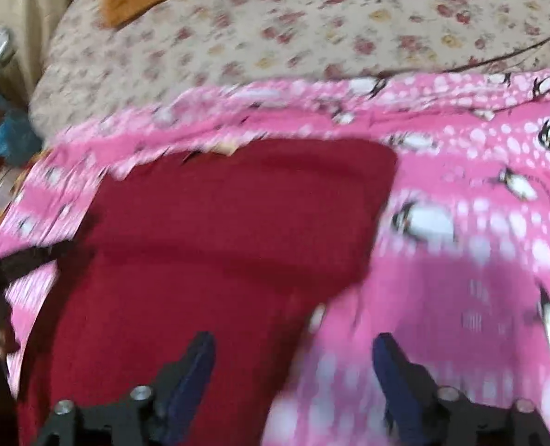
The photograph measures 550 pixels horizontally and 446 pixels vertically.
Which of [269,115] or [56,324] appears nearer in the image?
[56,324]

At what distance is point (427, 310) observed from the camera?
0.465 ft

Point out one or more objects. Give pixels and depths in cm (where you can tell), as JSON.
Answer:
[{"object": "pink penguin-print blanket", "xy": [536, 270]}, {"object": "folded dark red fleece garment", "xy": [211, 233], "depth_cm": 23.5}]

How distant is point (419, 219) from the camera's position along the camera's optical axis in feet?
0.62

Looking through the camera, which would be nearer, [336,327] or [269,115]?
[336,327]

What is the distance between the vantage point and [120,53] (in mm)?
474

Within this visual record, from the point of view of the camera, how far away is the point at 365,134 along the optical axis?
0.32m

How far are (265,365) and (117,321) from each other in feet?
0.50

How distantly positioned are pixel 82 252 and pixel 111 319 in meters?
0.14

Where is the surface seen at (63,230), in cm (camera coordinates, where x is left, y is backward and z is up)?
(38.9, -41.7, 0.2)

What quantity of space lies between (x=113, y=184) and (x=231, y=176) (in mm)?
214

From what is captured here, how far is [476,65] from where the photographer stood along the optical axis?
253mm

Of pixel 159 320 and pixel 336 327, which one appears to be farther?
pixel 159 320

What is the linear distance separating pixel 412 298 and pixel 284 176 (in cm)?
15.4

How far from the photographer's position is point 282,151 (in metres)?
0.30

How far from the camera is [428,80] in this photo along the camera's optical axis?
285mm

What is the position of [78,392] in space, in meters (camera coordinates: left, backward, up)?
(0.181, -0.174, -0.142)

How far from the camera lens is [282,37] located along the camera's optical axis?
1.173 ft
